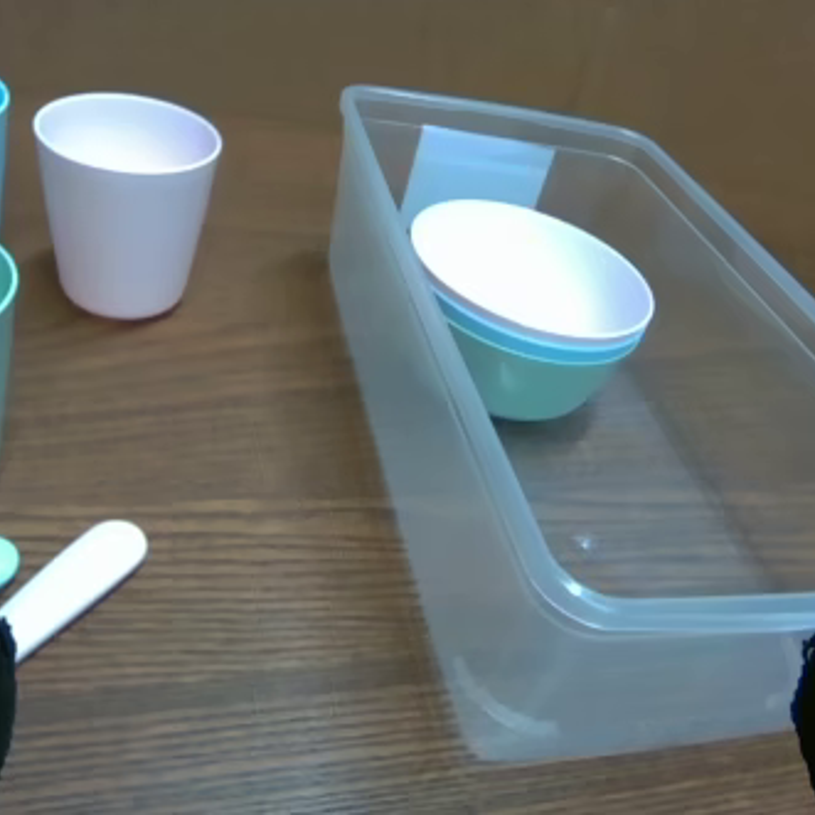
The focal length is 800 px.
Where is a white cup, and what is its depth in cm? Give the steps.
Position in the image: (126, 148)
Edges: (128, 94), (128, 318)
Apparent size = 318 - 94 = 224 px
Real size ≈ 10.2 cm
Depth = focal length × real size / apparent size = 800 × 10.2 / 224 = 36.4 cm
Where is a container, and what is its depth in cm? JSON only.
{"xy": [749, 505], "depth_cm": 36.2}
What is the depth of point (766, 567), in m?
0.353
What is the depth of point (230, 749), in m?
0.236
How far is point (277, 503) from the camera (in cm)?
31.3
